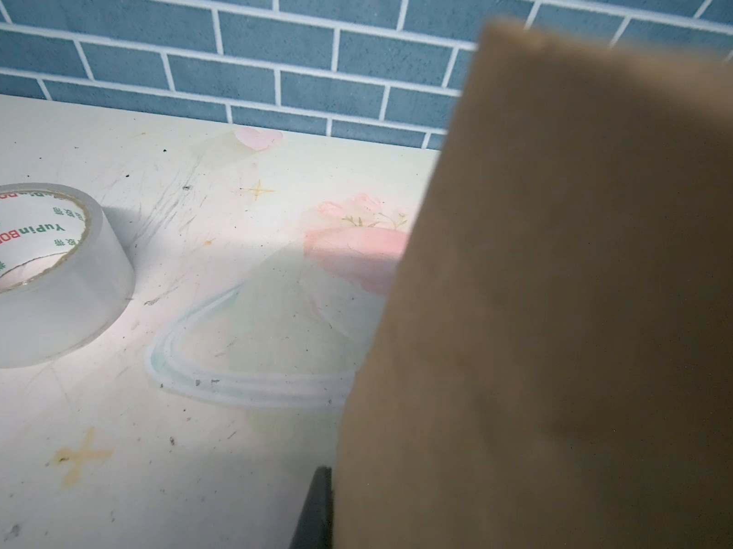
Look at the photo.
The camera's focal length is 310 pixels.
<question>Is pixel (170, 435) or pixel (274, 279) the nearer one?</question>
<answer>pixel (170, 435)</answer>
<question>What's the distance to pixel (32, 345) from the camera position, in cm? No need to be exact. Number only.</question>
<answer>14</answer>
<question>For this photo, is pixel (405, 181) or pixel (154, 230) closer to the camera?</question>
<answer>pixel (154, 230)</answer>
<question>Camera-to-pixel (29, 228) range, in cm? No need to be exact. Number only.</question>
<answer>18</answer>
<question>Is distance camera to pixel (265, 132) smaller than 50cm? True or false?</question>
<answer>true</answer>
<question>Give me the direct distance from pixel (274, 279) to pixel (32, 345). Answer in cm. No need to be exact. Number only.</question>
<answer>13</answer>
